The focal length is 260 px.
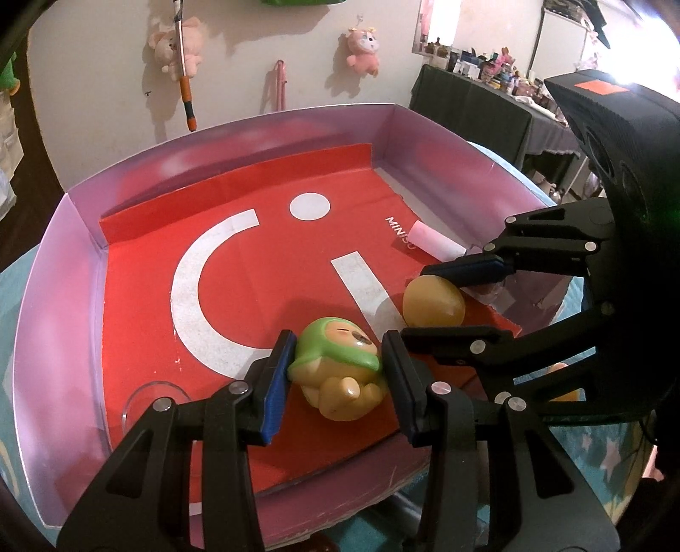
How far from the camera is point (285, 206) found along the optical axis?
19.3 centimetres

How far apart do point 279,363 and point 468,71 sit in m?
1.572

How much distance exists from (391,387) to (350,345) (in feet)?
0.074

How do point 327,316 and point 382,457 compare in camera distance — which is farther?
point 327,316

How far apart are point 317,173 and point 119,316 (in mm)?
192

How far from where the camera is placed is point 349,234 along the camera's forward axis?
183 mm

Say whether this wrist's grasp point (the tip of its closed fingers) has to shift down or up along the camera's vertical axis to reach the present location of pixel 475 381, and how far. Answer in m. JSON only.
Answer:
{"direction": "down", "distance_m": 0.023}

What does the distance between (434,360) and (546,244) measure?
85mm

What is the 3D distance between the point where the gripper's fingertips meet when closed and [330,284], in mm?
39

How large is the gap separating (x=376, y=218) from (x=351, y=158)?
69 millimetres

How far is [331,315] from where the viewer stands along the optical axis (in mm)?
145

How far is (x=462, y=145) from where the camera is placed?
0.555 ft

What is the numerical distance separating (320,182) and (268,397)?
0.593ft

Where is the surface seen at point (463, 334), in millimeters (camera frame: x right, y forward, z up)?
(61, 115, -30)

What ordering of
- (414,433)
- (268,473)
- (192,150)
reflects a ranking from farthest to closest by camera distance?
1. (192,150)
2. (268,473)
3. (414,433)

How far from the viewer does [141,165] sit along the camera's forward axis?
0.460ft

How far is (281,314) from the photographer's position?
0.467 ft

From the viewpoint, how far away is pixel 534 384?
0.080m

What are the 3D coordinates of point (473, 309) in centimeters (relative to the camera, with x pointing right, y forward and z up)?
(8.7, 15.1, -2.4)

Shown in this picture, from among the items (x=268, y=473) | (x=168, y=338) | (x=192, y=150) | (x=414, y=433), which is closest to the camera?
(x=414, y=433)

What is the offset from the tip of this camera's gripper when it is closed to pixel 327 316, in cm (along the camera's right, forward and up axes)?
(-0.5, 1.4, 1.1)

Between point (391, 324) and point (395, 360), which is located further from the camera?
point (391, 324)

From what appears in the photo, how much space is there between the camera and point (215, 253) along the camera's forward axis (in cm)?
16.3

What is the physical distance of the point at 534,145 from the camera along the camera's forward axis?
793 mm

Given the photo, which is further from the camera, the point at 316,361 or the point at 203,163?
the point at 203,163

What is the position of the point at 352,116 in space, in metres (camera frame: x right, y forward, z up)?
(0.013, 0.202, 0.137)

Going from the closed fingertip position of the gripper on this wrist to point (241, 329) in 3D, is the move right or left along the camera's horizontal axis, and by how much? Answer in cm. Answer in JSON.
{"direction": "left", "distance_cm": 5.2}
